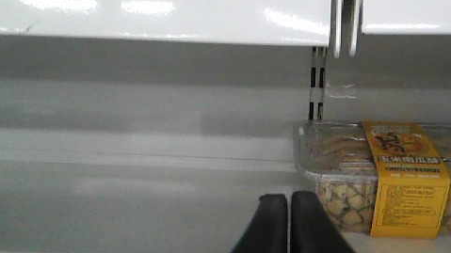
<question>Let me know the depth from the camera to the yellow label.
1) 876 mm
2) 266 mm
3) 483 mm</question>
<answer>3)</answer>
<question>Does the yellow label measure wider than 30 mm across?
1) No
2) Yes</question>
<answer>2)</answer>
